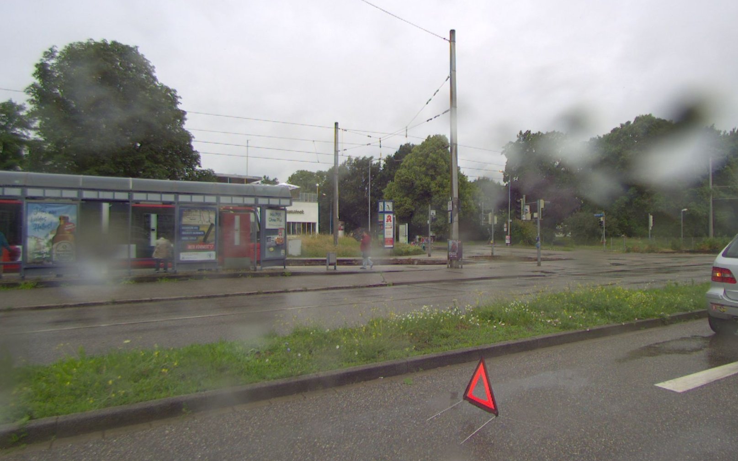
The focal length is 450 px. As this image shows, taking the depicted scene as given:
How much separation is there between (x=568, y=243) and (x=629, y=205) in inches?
799

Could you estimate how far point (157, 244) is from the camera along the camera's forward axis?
15193 millimetres

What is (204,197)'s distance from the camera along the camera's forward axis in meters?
15.6

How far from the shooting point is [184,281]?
14.3 m

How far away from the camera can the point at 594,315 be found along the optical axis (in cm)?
682

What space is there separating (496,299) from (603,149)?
6217 cm

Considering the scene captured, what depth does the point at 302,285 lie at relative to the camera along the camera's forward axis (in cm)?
1374

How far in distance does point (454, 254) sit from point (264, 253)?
340 inches

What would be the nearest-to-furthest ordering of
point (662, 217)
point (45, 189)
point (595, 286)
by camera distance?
1. point (595, 286)
2. point (45, 189)
3. point (662, 217)

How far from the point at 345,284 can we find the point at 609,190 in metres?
57.7

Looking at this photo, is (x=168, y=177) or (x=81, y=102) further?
(x=168, y=177)

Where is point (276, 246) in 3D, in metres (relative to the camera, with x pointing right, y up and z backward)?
(-3.48, -0.58, -17.25)

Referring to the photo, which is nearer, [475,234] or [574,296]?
[574,296]

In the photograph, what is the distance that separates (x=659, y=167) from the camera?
55906 millimetres

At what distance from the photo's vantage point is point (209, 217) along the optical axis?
15.7 metres

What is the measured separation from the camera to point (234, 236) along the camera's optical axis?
16157mm

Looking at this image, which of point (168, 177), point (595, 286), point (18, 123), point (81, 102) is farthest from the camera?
point (18, 123)

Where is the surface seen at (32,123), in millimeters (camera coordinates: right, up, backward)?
(-31538, 9738, -43774)

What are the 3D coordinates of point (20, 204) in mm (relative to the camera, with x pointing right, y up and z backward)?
(-9835, 716, -13230)

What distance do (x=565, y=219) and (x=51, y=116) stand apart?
52.9m

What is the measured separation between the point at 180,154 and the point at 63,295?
120 ft

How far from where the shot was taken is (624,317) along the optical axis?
22.5ft
